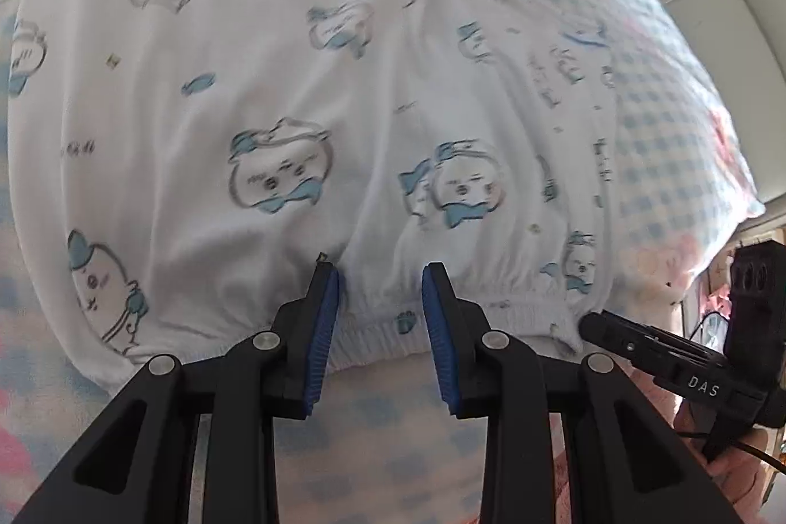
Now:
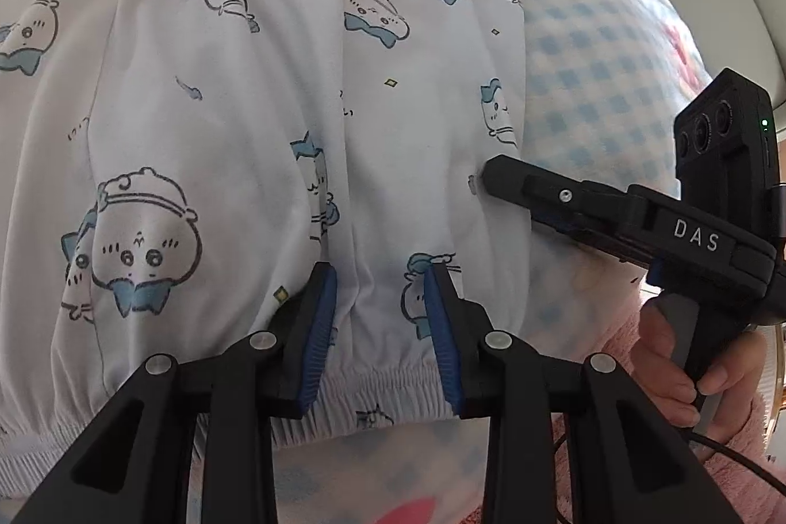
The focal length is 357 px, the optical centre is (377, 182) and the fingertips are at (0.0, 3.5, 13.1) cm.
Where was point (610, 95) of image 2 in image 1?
[667, 162]
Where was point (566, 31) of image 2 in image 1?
[641, 112]
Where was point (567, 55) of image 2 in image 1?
[640, 129]
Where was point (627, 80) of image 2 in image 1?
[678, 152]
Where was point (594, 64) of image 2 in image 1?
[657, 138]
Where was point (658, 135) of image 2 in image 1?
[697, 194]
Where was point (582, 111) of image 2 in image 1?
[648, 171]
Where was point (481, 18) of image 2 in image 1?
[591, 96]
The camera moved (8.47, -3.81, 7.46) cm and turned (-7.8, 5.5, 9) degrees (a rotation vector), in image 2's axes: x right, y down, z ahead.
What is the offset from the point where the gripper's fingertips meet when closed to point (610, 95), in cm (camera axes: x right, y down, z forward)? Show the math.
Match in image 1: (667, 162)
Lens distortion: too large to triangulate
Depth by eye: about 21.9 cm
Right of the camera: about 17.4 cm
Down from the camera: about -6.5 cm
From the fingertips = (right, down, depth) - fingertips = (17.4, -6.5, 21.9) - (0.0, 3.5, 13.1) = (17.4, -10.0, 8.8) cm
If I closed now, would that point be between the fingertips? no
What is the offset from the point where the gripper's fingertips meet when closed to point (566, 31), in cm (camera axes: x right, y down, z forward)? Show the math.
Match in image 1: (641, 112)
Lens distortion: too large to triangulate
Depth by eye: about 22.7 cm
Right of the camera: about 14.4 cm
Down from the camera: about -11.5 cm
From the fingertips = (right, down, depth) - fingertips = (14.4, -11.5, 22.7) - (0.0, 3.5, 13.1) = (14.4, -15.0, 9.6) cm
If I closed now, would that point be between the fingertips? no
